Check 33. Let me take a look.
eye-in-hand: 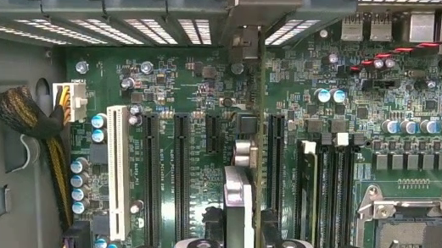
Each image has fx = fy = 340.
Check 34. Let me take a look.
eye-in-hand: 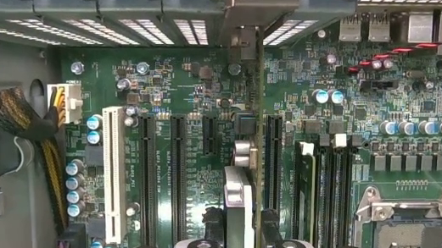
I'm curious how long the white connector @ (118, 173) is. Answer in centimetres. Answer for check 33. 8.6
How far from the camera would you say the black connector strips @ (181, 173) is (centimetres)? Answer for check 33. 22.2
